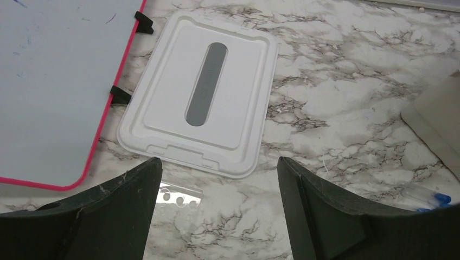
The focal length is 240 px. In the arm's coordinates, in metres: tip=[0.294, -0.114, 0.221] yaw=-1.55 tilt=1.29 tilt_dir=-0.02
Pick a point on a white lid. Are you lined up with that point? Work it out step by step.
White lid: pixel (193, 119)
Where the gripper would land if lowered straight down: (207, 204)
Offset right in the picture ≈ -0.026 m
Offset up in the picture ≈ 0.124 m
Picture right, in the arm's axes = (cos(yaw), sin(yaw)) = (cos(-1.55), sin(-1.55)) = (0.021, -1.000)
Picture up, in the arm's axes = (-sin(yaw), cos(yaw)) = (1.000, 0.021)
Move = offset right × picture right + offset up × picture up = -0.026 × (0.021, -1.000) + 0.124 × (1.000, 0.021) = (0.123, 0.029) m
New position = tip + move = (0.294, -0.114) + (0.123, 0.029) = (0.417, -0.085) m
Length of the move = √(0.123² + 0.029²) = 0.126 m
Lined up (within 0.02 m)? 0.126 ≥ 0.02, so no
